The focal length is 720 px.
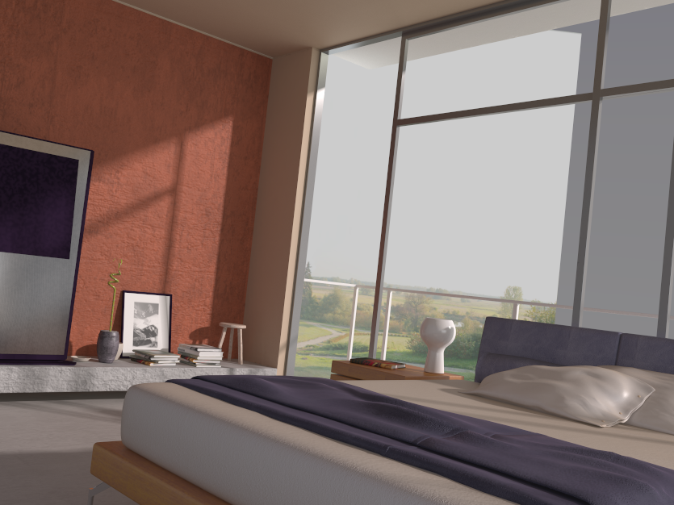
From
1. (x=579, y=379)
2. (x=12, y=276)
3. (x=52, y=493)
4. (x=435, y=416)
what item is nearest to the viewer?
(x=435, y=416)

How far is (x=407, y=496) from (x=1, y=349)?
3.88m

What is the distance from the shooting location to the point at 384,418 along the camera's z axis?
2.43 meters

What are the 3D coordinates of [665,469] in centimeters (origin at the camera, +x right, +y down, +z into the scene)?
(100, 66, 221)

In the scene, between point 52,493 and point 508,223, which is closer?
point 52,493

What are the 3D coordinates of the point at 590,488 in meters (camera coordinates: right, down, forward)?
(0.64, 0.59, 1.82)

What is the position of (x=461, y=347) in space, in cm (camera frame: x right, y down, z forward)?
(404, 309, 2347)

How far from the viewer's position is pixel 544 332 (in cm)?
409

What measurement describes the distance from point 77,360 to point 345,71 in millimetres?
19673

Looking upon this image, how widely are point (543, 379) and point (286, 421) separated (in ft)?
5.10

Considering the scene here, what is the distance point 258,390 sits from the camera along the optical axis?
110 inches

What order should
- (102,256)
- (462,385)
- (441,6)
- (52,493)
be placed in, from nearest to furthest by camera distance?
(52,493) → (462,385) → (441,6) → (102,256)

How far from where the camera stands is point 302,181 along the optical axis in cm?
640

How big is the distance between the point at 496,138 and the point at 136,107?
63.7 feet

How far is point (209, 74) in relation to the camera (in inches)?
251

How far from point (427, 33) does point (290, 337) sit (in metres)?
2.80

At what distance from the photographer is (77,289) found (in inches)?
221

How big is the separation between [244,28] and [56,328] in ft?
9.68

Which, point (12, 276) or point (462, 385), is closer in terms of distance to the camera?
point (462, 385)

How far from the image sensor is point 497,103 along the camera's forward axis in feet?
78.4

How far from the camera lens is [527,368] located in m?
3.57

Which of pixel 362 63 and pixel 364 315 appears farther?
pixel 364 315

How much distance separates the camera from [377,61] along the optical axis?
21.9 ft
